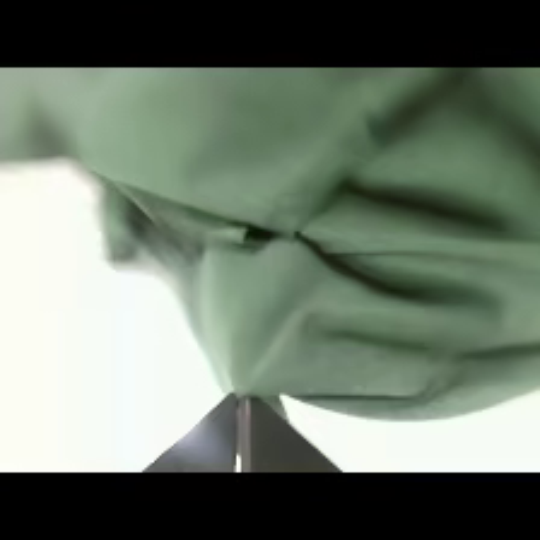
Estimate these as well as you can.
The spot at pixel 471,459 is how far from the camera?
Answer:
Roughly 24.7 centimetres
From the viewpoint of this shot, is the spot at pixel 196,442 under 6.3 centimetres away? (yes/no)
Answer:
No
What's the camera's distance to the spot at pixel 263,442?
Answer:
Roughly 15.0 centimetres
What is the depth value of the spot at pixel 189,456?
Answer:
Roughly 13.9 centimetres
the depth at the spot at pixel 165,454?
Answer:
Roughly 14.1 centimetres
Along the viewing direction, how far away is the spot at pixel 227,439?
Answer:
Roughly 15.3 centimetres
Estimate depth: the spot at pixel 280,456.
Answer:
Roughly 14.0 centimetres
